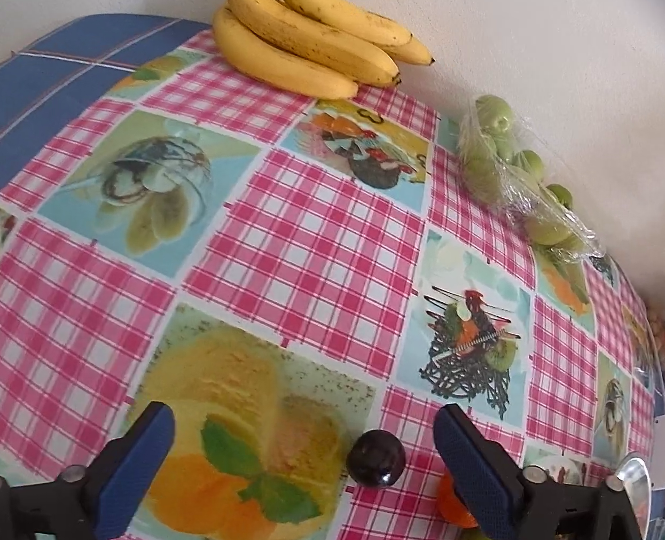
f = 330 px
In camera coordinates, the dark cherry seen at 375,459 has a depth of 13.1 cm.
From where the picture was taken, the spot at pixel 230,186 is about 20.1 cm away.
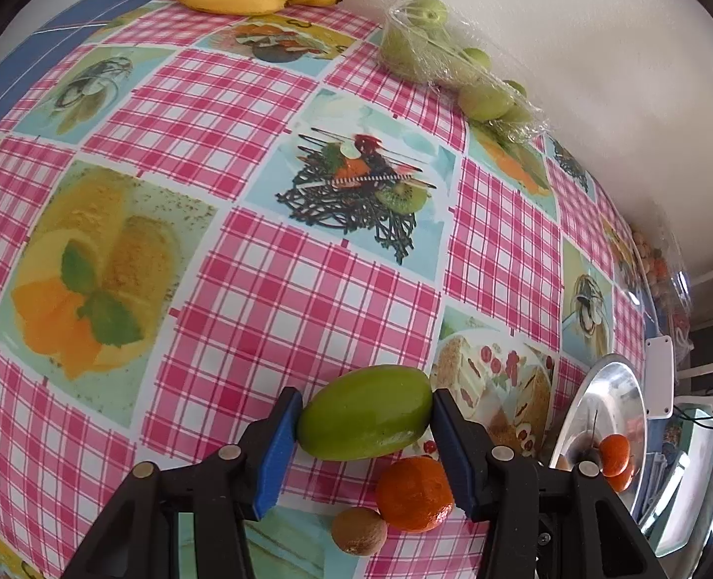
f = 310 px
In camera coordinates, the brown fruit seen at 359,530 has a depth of 10.0 cm.
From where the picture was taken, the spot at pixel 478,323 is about 17.8 cm away.
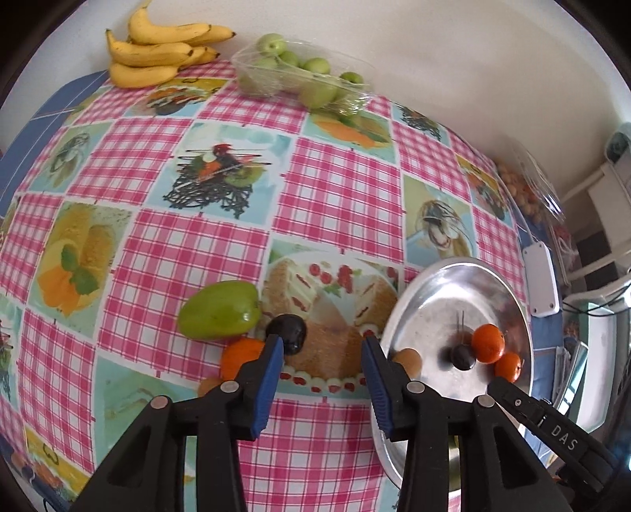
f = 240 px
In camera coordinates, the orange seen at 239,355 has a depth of 13.2 cm.
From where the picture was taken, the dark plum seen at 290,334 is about 15.3 cm away.
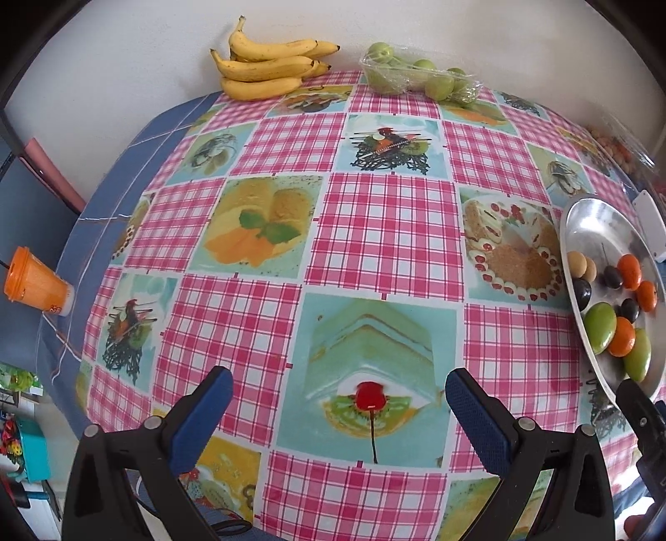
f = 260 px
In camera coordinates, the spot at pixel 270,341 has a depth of 18.3 cm.
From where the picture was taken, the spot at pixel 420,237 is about 20.3 cm away.
